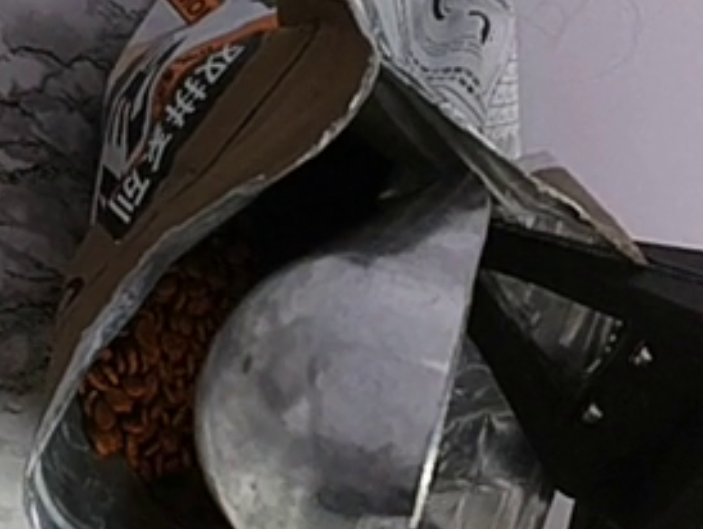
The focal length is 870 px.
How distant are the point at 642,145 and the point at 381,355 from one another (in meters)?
0.75

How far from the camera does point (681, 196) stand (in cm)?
78.4

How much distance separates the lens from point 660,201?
79.3 centimetres

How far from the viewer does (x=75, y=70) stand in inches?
12.80

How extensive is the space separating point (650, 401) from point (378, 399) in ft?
0.39

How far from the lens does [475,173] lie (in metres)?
0.20

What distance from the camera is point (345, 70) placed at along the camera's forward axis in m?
0.16

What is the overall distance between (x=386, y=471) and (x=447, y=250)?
0.03m

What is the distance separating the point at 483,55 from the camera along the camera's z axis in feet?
0.99

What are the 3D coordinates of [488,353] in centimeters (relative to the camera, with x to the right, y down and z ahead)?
(3.7, 2.4, 23.1)

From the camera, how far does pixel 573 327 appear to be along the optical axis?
0.759 ft

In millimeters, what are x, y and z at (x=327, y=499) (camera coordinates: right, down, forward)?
(-3, 31, 113)

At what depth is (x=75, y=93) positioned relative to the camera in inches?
12.75

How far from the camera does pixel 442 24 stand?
10.99 inches

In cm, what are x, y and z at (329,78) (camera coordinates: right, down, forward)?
(-0.4, -3.6, 16.3)

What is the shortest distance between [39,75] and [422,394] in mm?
243

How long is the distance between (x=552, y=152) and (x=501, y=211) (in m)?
0.64

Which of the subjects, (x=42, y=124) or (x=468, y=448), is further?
(x=42, y=124)

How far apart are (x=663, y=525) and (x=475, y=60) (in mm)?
174
